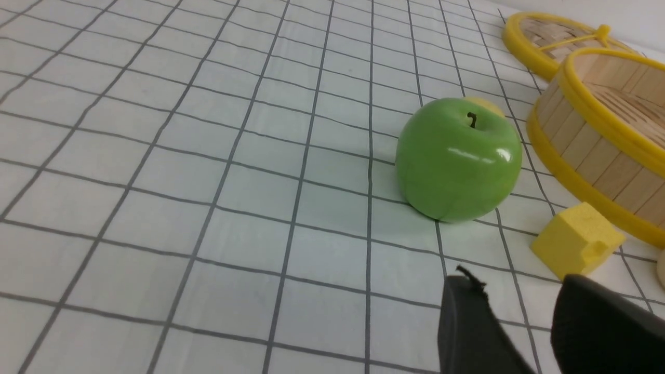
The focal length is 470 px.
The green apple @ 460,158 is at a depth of 11.2 inches.
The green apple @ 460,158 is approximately 3.1 inches in width.
